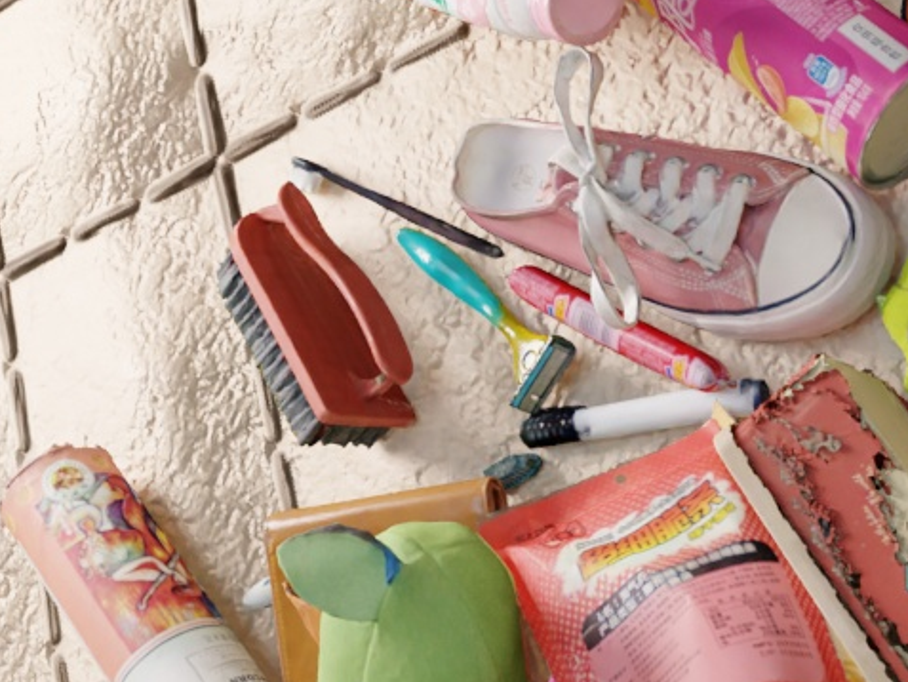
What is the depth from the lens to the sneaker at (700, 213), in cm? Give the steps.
Edges: (473, 126), (860, 317)
Actual size across the line of sight ≈ 20.1 cm
Size in pixels = √((860 − 473)² + (317 − 126)²) = 432 px
Focal length ≈ 1750 px
Distance = focal length × actual size ÷ size in pixels = 1750 × 20.1 ÷ 432 = 81.4 cm
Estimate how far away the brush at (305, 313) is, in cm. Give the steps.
Edges: (257, 210), (376, 438)
Actual size across the line of sight ≈ 13.4 cm
Size in pixels = √((376 − 257)² + (438 − 210)²) = 257 px
Distance = focal length × actual size ÷ size in pixels = 1750 × 13.4 ÷ 257 = 91.2 cm
